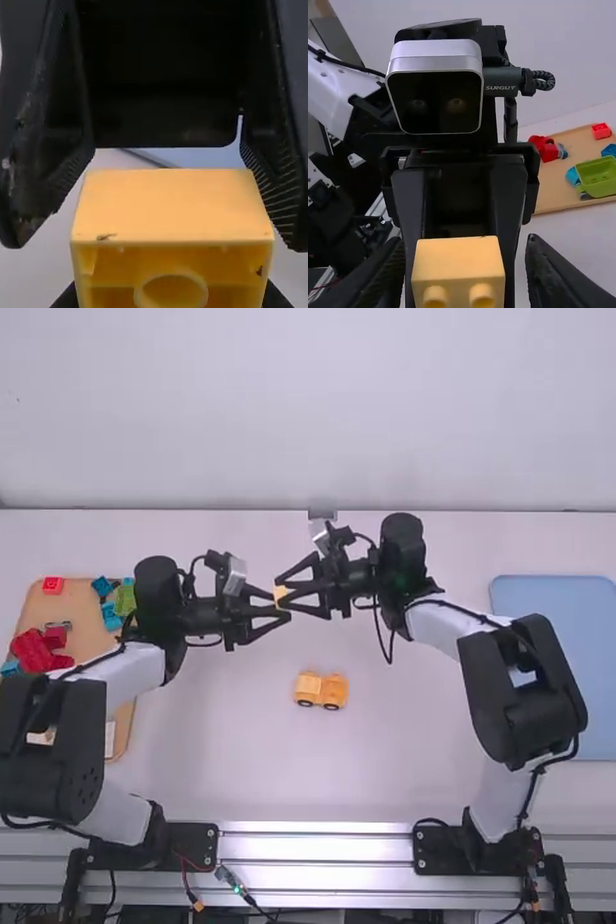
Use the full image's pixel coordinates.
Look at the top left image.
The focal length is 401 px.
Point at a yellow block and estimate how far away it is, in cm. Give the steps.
Position in the image: (174, 205)
Opposite edges: (74, 278), (267, 278)
Span in the image = 267 − 74 = 193 px
Real span ≈ 3.3 cm
Distance from the camera = focal length × real span / span in the image = 401 × 3.3 / 193 = 6.9 cm
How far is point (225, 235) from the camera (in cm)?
6.5
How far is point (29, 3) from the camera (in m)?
0.094
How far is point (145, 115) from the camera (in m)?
0.143
